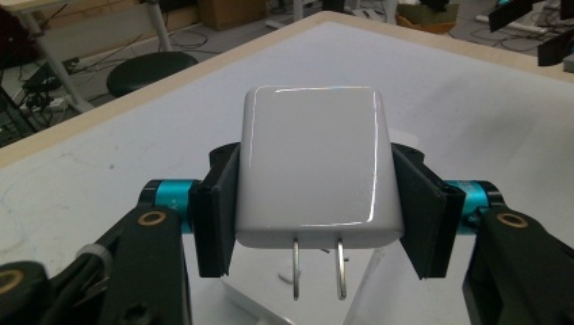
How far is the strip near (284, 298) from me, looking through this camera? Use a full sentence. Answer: The distance between the lens and the strip near (284, 298) is 182 mm.
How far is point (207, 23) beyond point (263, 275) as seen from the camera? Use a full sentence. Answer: The camera's distance to point (207, 23) is greater than its distance to point (263, 275) by 2211 mm.
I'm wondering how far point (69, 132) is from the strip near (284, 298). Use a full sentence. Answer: distance from the strip near (284, 298) to point (69, 132) is roughly 349 mm
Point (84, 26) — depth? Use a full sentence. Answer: The distance from the camera to point (84, 26) comes out to 1411 mm.
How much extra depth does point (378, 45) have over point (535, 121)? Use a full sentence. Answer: The additional distance from the camera to point (378, 45), beyond point (535, 121), is 176 mm.
